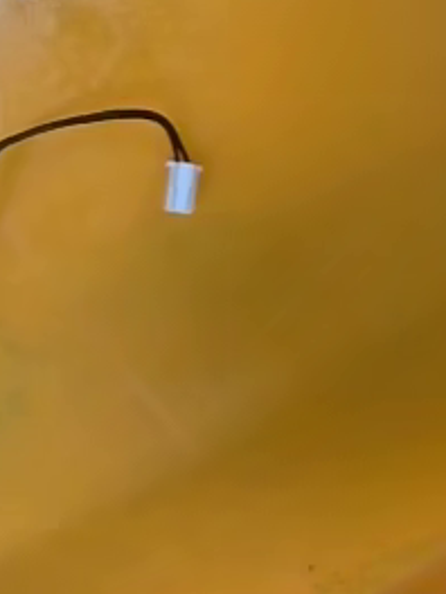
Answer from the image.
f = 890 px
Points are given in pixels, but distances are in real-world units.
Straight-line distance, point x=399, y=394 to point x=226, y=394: 32 millimetres.
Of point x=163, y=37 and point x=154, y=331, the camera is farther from point x=154, y=331.
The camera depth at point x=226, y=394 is 167 millimetres.
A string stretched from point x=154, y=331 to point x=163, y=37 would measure 53 millimetres.
